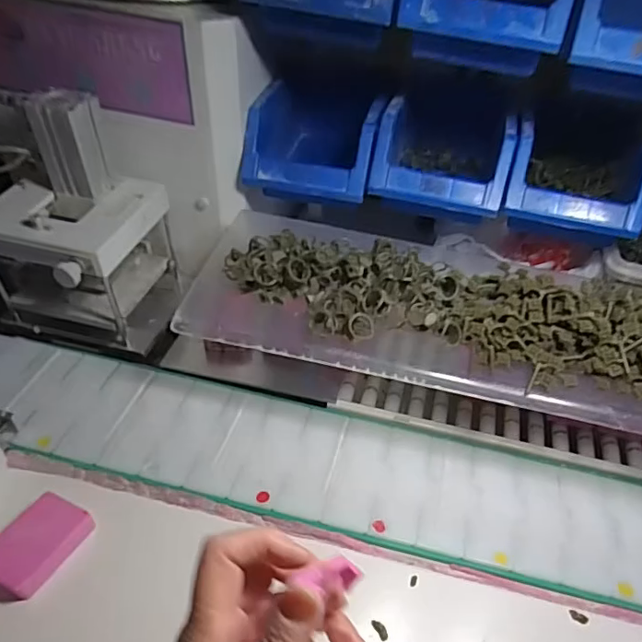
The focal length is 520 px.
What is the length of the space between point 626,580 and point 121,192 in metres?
0.553

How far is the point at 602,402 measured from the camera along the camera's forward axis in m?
0.377

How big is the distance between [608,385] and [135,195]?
1.484ft

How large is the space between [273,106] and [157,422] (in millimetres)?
347

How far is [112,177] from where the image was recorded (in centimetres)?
55.0

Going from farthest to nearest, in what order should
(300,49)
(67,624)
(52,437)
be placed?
(300,49) > (52,437) > (67,624)

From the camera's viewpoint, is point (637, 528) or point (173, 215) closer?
point (637, 528)

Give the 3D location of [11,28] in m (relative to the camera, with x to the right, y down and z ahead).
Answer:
(-0.265, -0.241, 0.527)

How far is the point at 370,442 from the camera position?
0.449 meters

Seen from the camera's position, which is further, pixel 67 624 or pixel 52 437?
pixel 52 437

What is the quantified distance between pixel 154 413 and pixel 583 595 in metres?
0.383

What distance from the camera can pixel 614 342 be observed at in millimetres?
393

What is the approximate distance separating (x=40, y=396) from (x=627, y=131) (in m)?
0.629

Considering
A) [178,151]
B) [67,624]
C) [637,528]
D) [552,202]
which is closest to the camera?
[67,624]

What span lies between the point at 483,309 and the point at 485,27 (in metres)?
0.204

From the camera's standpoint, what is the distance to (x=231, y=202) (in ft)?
1.891

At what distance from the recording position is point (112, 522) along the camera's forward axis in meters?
0.388

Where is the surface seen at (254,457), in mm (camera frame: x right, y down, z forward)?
(-56, 118, 429)

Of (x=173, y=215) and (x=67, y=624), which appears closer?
(x=67, y=624)

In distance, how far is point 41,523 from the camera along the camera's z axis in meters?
0.361

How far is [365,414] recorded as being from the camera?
1.574 feet

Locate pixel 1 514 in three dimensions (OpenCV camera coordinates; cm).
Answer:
(-25.5, 15.7, 40.3)

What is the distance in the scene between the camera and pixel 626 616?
1.130 ft
